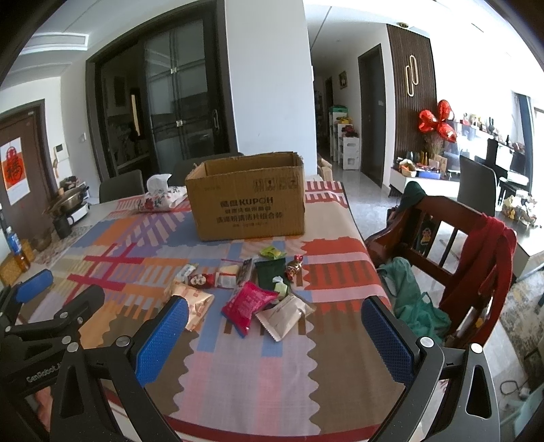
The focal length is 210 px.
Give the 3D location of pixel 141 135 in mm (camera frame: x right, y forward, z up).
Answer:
(-2343, 2824, 1722)

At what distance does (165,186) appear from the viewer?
63.7 centimetres

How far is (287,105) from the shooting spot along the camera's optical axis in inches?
51.07

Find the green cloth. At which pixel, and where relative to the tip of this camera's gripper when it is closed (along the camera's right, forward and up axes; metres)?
(411, 299), offset (0.325, 0.277, -0.120)

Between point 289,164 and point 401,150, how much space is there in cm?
232.9

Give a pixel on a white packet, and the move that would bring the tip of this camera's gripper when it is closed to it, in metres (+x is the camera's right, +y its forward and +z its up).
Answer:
(284,318), offset (0.010, 0.119, -0.069)

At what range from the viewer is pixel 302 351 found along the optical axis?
22.3 cm

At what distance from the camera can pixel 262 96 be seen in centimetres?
126.3

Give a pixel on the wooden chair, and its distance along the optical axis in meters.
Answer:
[446, 212], 0.403 meters

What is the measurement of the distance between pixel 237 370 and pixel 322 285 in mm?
178

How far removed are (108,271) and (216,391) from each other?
388mm

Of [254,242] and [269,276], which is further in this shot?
[254,242]

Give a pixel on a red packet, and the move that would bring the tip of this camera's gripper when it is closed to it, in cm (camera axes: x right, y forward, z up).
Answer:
(248, 306), offset (-3.6, 12.6, -5.5)

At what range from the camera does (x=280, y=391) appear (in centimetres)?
18.0

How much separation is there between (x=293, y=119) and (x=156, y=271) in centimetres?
138.6

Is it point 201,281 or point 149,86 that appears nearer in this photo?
point 201,281

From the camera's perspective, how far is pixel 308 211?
533 mm

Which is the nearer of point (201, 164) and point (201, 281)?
point (201, 281)

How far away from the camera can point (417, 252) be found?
492 mm

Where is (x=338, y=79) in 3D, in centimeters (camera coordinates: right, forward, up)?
(137.2, 350.6, 337.7)

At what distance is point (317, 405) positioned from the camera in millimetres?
161
